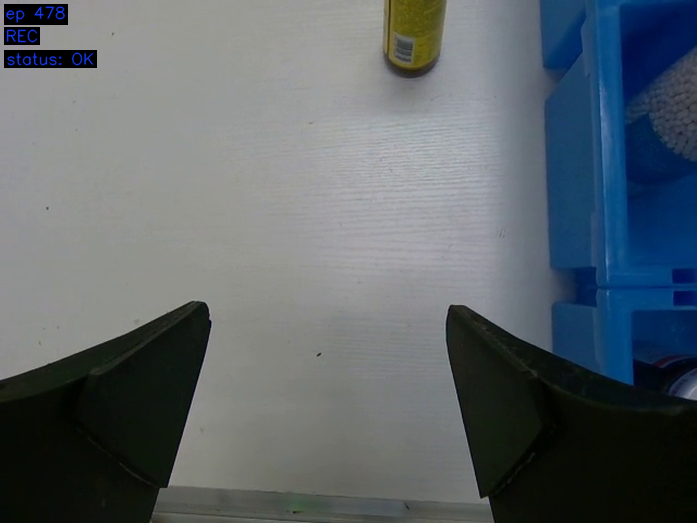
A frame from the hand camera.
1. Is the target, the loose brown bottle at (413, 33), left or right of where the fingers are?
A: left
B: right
B
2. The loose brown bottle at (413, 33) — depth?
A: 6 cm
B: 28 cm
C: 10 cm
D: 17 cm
B
